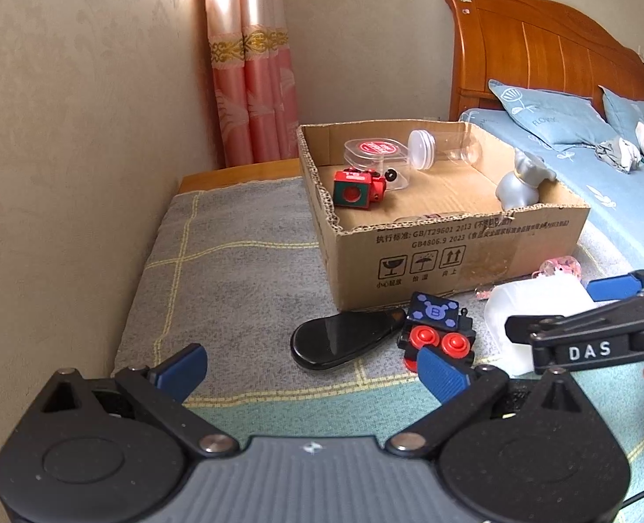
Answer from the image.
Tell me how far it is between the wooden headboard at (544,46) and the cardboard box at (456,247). around 160.0 centimeters
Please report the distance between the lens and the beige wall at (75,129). around 19.0 centimeters
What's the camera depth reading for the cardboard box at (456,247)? around 22.0 centimeters
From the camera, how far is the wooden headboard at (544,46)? around 101.1 centimeters
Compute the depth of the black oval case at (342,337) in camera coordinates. around 21.9 centimeters
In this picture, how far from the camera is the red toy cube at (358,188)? around 30.7 centimeters
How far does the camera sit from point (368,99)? around 129.4 centimeters
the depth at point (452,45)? around 114.3 centimeters
